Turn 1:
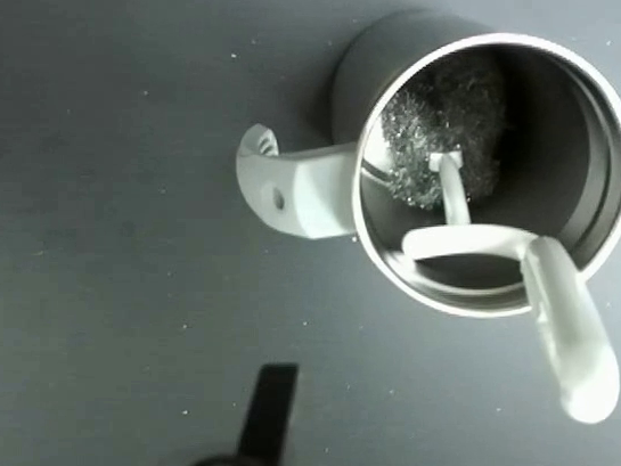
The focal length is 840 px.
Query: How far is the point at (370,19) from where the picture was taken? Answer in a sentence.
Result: In this image, the depth of the point at (370,19) is roughly 45.8 centimetres.
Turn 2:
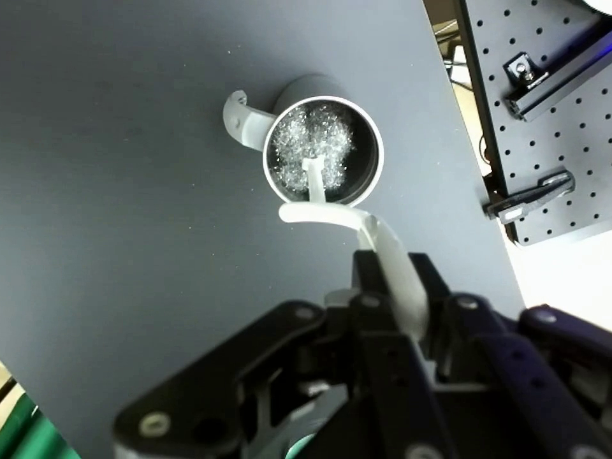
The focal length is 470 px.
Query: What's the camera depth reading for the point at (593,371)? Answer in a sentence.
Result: The z-distance from the camera to the point at (593,371) is 10.7 centimetres.
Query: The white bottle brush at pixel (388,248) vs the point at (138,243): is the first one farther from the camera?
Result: no
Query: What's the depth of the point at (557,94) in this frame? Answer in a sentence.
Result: The point at (557,94) lies at roughly 51.2 centimetres from the camera.
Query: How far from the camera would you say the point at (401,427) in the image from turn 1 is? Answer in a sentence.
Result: Along the camera's viewing axis, the point at (401,427) in the image from turn 1 is 52.0 centimetres out.
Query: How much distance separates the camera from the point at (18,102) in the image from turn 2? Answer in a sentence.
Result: The picture puts the point at (18,102) in the image from turn 2 at a depth of 53.5 centimetres.
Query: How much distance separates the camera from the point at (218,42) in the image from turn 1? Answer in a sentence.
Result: The z-distance from the camera to the point at (218,42) in the image from turn 1 is 46.3 centimetres.
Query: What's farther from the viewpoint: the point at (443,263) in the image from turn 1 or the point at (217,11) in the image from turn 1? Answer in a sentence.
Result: Of the point at (443,263) in the image from turn 1 and the point at (217,11) in the image from turn 1, the one sitting further away is the point at (217,11) in the image from turn 1.
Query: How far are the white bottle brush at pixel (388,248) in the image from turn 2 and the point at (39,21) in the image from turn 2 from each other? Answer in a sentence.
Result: The estimated distance from the point at (39,21) in the image from turn 2 to the white bottle brush at pixel (388,248) in the image from turn 2 is 52.1 centimetres.
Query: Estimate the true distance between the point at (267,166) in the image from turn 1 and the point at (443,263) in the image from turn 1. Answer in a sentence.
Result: The 3D distance between the point at (267,166) in the image from turn 1 and the point at (443,263) in the image from turn 1 comes to 6.9 centimetres.
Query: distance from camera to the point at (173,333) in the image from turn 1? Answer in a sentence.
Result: From where the picture was taken, the point at (173,333) in the image from turn 1 is about 50.6 centimetres away.
